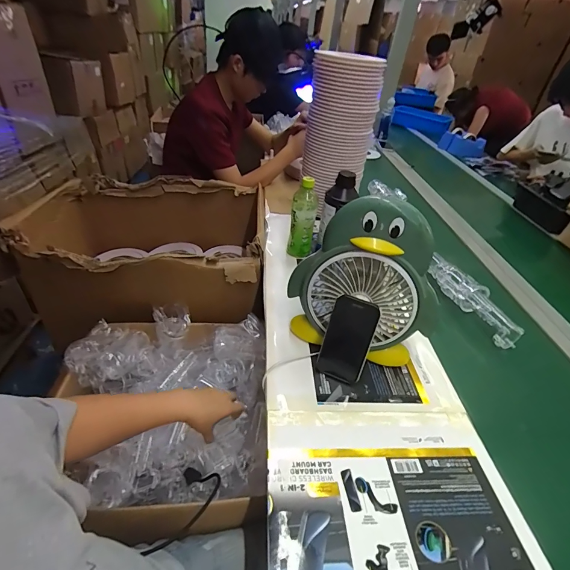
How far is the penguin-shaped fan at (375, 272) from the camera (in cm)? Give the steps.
Opposite edges: (373, 195), (373, 362)
Actual span ≈ 29.1 cm
Span in the image = 362 - 195 = 167 px
Focal length ≈ 340 px
Distance = focal length * actual span / span in the image = 340 * 29.1 / 167 = 59.2 cm
